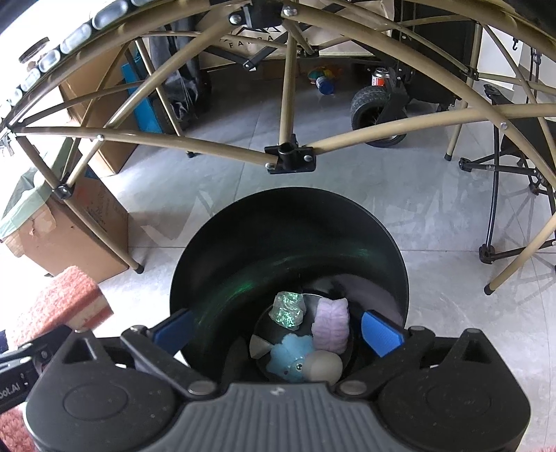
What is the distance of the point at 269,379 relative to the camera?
40.3 centimetres

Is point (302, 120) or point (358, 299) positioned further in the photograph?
point (302, 120)

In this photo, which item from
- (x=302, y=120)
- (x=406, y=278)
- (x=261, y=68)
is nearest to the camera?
(x=406, y=278)

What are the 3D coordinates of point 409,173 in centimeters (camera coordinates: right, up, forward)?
(35.7, 21.2, 62.0)

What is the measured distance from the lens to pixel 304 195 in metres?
0.275

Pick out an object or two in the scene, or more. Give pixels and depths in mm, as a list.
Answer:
- crinkled shiny wrapper [287, 309]: 432 mm
- pale purple wad [331, 325]: 393 mm
- sponge [66, 303]: 143 mm
- black bin [288, 243]: 353 mm

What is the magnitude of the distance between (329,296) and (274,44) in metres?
0.537

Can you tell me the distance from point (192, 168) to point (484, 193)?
2.917ft

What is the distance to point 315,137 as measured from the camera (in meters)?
0.743

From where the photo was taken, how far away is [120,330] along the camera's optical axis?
51.2 centimetres

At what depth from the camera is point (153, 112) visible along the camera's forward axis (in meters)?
0.823

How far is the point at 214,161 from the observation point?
754 mm

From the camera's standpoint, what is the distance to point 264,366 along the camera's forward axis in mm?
422

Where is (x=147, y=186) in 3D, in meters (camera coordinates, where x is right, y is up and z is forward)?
(-0.432, 0.211, 0.754)

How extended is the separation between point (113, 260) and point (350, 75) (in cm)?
113.7

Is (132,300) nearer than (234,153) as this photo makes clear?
No

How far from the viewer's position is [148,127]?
896mm

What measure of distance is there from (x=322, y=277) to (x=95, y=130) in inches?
15.52
